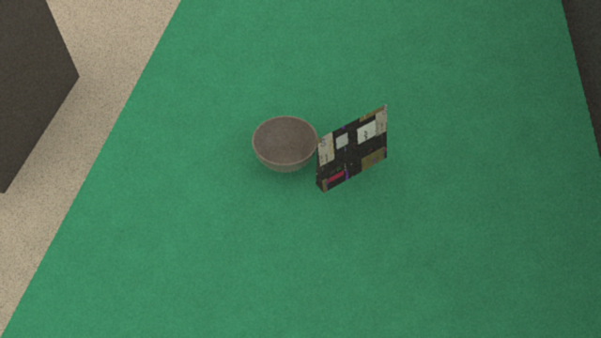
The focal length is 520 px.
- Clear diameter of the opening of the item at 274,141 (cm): 12
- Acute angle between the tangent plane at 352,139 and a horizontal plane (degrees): 79
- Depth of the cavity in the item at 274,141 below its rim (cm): 5
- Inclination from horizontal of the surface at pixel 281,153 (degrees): 0
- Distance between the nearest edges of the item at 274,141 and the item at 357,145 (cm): 2
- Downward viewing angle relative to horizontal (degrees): 52
